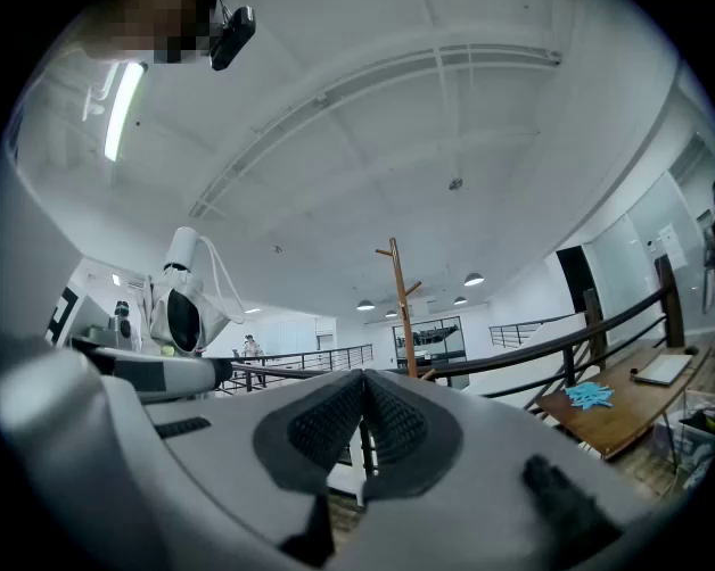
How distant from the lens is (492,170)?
2205mm

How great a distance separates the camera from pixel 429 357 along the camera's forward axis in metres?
7.155

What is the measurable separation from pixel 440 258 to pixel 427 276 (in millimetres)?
935

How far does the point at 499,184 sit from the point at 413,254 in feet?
8.657

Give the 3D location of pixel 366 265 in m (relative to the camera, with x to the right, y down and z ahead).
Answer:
(0.246, -0.578, 4.948)

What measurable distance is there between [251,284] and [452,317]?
8103 millimetres

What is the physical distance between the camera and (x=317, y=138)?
1.893 metres

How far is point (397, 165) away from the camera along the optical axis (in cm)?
236.8

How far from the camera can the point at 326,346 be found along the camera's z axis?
20.215ft

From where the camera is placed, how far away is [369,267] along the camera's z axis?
5.032 meters

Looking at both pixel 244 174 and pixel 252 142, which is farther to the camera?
pixel 244 174

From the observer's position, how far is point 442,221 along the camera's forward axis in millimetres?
3442

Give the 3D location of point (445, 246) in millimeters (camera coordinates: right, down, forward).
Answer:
(2330, -1045, 4191)

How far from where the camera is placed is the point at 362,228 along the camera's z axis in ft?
12.089

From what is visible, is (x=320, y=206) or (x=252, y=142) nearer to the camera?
(x=252, y=142)

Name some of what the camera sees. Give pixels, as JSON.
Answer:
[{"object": "peg", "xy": [405, 291]}]

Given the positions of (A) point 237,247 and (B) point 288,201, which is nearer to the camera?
(B) point 288,201

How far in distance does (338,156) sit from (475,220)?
3187 mm
